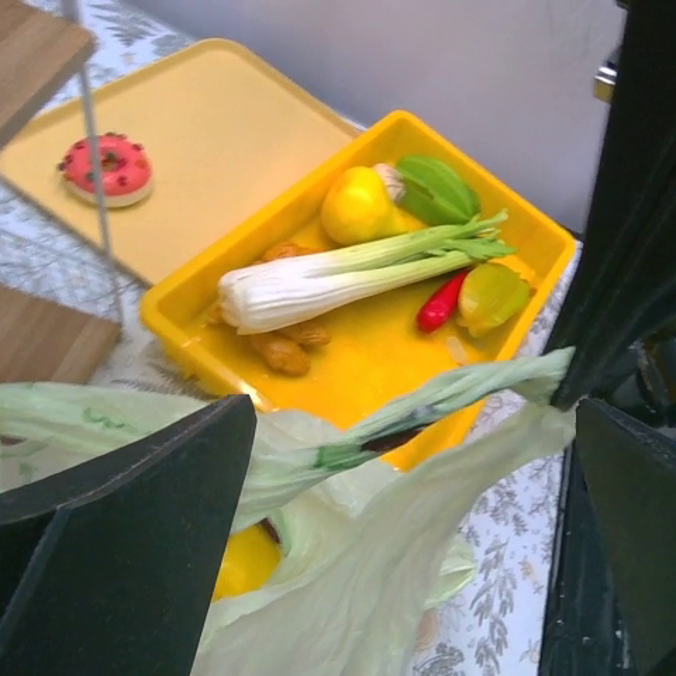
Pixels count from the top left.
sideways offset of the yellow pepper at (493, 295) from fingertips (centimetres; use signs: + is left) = -7
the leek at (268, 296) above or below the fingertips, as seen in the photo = above
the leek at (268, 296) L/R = left
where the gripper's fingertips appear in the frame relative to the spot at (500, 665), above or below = above
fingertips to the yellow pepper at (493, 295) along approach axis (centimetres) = 29
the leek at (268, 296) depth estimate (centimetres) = 41
